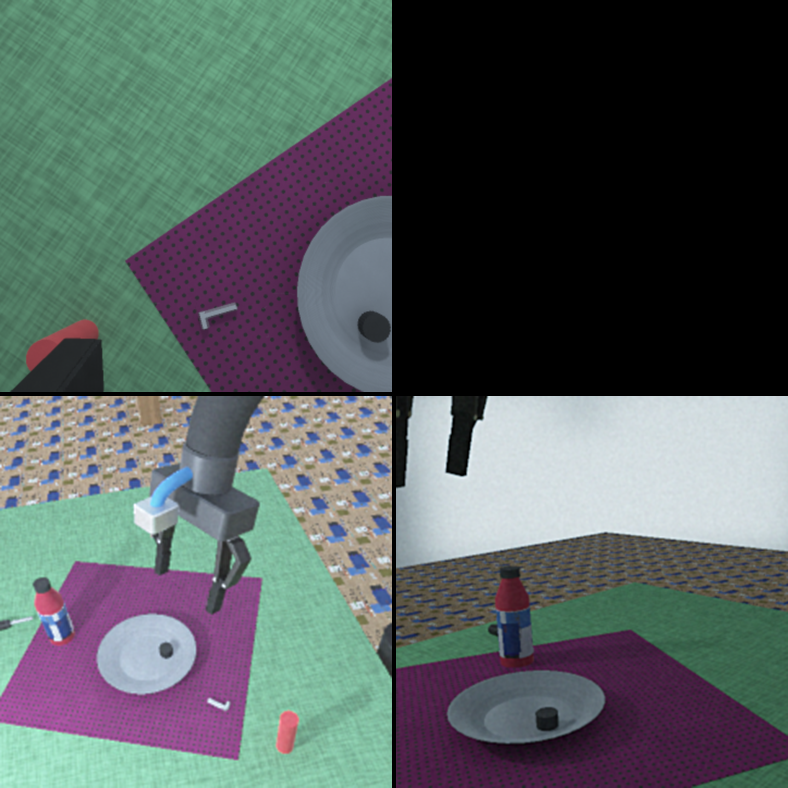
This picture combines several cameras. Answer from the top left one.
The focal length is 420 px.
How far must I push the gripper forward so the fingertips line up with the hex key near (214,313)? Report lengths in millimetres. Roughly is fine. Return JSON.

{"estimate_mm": 268}

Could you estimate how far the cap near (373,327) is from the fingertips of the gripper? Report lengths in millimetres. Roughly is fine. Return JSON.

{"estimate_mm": 302}

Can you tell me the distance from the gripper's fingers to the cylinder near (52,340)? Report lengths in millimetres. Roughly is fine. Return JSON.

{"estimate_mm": 258}

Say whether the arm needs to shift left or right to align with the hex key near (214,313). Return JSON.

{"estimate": "left"}

